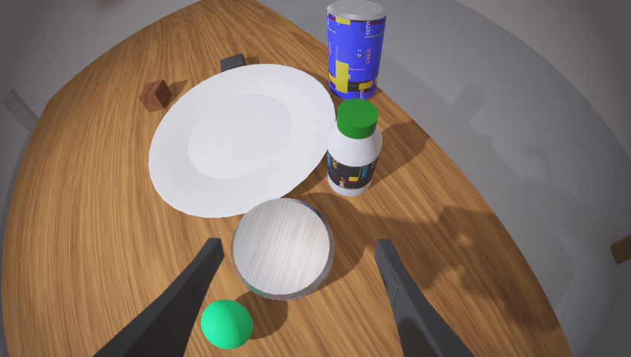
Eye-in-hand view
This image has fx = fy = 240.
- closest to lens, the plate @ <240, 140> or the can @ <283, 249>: the can
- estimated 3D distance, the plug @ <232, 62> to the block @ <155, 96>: 13.5 cm
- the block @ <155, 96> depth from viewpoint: 29.9 cm
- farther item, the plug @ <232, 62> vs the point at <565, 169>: the point at <565, 169>
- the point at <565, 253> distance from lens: 89.8 cm
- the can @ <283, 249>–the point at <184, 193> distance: 13.3 cm
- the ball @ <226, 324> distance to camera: 14.1 cm
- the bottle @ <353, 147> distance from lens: 17.2 cm
